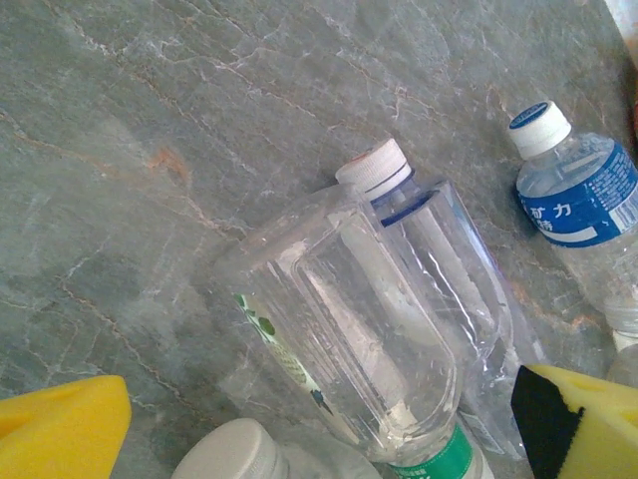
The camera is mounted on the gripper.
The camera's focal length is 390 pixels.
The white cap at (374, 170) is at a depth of seventeen centimetres.
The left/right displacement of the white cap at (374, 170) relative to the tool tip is two centimetres right.
